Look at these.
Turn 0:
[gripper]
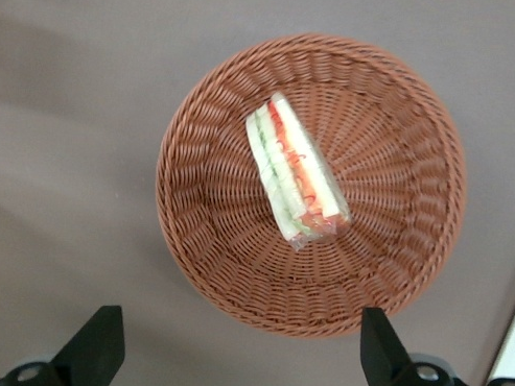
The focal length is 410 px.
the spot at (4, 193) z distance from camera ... 0.468m
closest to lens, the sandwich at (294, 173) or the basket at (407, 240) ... the sandwich
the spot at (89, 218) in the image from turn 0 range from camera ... 0.464m
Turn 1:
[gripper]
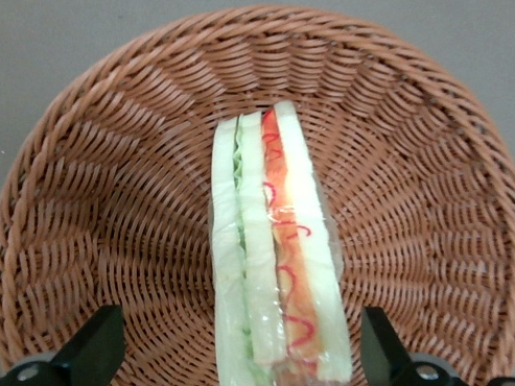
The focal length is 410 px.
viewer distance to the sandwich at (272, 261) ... 0.167m
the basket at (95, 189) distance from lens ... 0.243m
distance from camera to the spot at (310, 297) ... 0.156m
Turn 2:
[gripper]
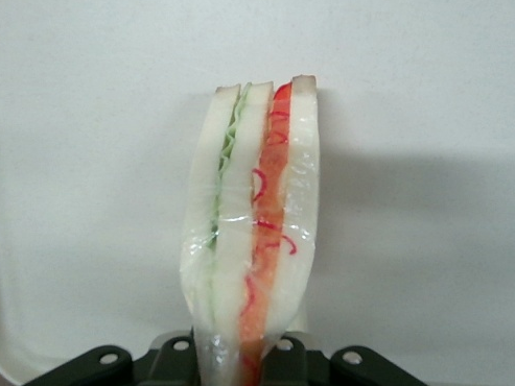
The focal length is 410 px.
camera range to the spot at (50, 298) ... 0.261m
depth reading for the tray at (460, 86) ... 0.199m
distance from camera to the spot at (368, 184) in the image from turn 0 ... 0.412m
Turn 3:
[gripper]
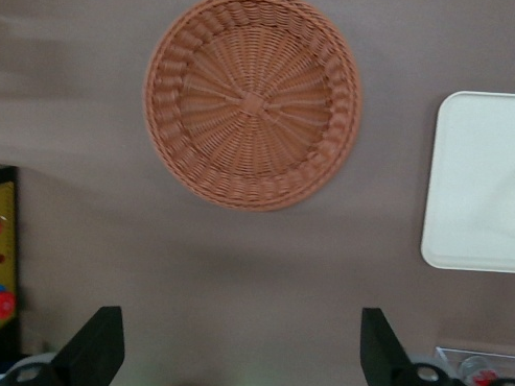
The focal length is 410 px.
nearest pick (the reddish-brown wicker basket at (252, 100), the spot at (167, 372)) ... the reddish-brown wicker basket at (252, 100)
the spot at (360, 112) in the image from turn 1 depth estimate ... 0.247m
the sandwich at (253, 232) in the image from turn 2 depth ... 0.129m
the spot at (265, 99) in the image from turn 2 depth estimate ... 0.161m
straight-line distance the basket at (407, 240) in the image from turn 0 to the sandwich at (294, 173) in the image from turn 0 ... 0.161m
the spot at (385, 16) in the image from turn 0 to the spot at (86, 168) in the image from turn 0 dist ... 0.357m
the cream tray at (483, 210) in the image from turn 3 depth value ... 0.588m
